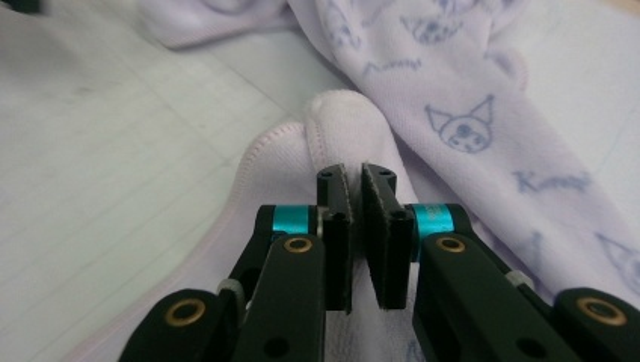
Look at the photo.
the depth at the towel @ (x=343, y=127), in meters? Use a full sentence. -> The towel @ (x=343, y=127) appears at a camera distance of 0.121 m.
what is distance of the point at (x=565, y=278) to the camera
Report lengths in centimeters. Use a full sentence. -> Relative to the camera, the point at (x=565, y=278) sits at a depth of 13.0 cm.
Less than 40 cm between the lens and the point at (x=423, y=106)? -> Yes.
